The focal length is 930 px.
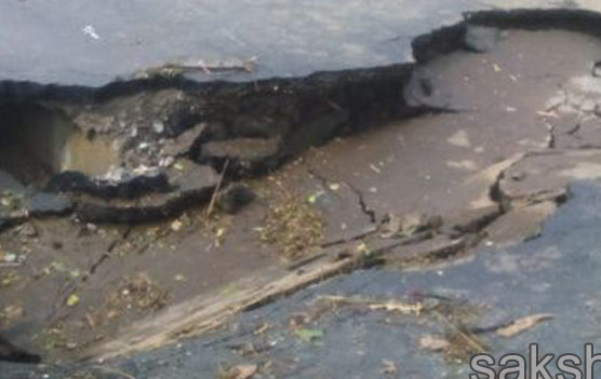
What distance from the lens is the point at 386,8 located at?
443 centimetres

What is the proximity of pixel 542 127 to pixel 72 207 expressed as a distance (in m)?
1.86

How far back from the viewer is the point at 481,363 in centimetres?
226

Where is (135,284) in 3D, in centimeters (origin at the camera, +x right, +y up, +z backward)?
(-56, -32, -316)

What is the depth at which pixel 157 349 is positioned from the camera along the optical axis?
2429 millimetres

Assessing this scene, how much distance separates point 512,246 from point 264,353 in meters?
0.85

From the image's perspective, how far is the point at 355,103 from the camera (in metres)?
3.85

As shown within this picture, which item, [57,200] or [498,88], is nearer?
[57,200]

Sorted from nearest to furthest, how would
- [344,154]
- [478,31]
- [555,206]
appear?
1. [555,206]
2. [344,154]
3. [478,31]

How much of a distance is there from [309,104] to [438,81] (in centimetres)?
66

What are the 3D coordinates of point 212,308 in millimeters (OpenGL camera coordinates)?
(-266, -358, -2831)

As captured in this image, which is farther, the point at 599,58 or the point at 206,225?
the point at 599,58

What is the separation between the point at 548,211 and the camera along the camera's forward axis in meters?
2.92

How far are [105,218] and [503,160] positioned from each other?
4.88 ft

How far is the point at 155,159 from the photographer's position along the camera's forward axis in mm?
3429

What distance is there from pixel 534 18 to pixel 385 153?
1.40 meters

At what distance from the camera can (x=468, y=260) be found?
269 cm

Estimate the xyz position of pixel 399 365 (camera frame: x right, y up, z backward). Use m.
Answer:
(0.24, -0.43, -2.28)

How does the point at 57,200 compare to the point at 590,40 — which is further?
the point at 590,40

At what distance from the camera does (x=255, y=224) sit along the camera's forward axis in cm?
336

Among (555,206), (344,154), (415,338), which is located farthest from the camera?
(344,154)

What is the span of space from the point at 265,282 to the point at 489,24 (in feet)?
7.09

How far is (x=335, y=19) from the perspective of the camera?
14.0 ft
